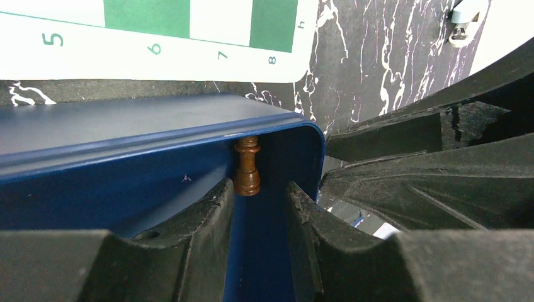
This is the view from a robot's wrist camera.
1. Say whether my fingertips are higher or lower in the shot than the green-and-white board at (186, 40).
Lower.
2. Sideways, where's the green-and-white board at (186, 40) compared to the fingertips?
Left 3.4 cm.
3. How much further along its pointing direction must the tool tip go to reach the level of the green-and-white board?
Around 4.2 cm.
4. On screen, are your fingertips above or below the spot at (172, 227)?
Above.
